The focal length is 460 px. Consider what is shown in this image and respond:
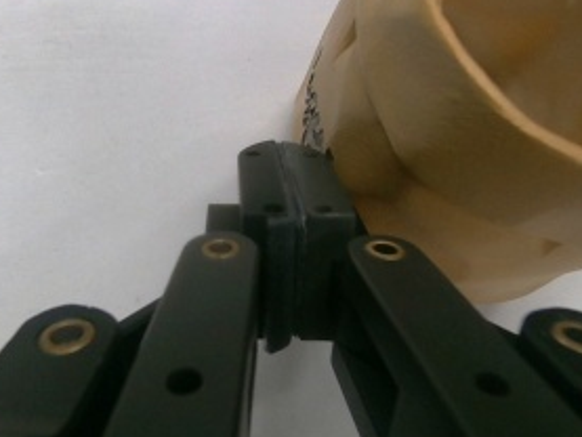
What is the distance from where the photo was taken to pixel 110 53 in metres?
0.136

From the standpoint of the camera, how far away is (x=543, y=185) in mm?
68

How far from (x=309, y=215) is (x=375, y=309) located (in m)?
0.021

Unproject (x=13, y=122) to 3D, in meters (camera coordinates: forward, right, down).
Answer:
(0.122, -0.079, -0.027)

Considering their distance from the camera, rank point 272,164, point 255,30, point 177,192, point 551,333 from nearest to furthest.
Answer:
point 551,333 → point 272,164 → point 177,192 → point 255,30

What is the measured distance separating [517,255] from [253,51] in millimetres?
101

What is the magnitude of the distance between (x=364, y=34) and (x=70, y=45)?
0.101 metres

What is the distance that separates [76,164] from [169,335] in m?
0.082

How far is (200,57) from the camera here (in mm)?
143

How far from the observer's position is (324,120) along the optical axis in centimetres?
9.9

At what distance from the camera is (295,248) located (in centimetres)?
8.5

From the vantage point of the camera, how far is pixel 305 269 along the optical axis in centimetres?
8.4

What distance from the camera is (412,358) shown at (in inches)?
2.34

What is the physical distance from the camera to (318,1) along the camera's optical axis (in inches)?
6.36

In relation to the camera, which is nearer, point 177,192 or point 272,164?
point 272,164

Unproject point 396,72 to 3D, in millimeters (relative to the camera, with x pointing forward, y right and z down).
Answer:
(72, 16, -22)

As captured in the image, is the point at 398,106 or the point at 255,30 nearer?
the point at 398,106

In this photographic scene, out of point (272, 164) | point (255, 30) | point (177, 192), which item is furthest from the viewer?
point (255, 30)

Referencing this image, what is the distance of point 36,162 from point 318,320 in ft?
0.291

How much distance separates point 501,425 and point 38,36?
0.497 feet

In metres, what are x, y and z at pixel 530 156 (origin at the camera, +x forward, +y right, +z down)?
(0.065, 0.032, -0.008)

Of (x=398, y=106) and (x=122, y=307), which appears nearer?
(x=398, y=106)

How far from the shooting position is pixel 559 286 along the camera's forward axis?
0.137 meters
